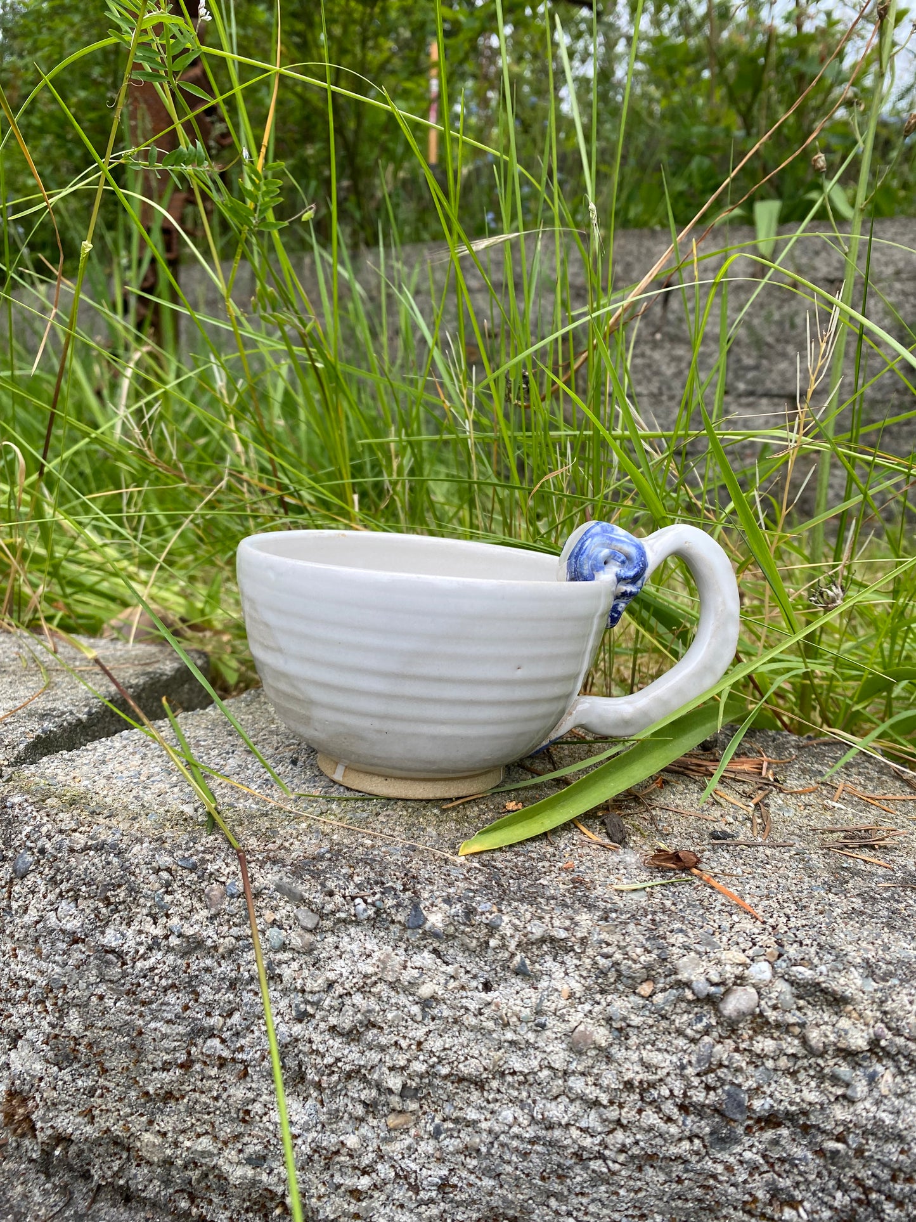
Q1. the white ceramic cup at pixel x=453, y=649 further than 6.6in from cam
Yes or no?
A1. Yes

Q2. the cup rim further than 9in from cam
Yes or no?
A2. Yes

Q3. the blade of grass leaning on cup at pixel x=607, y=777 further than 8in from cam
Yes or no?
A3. Yes

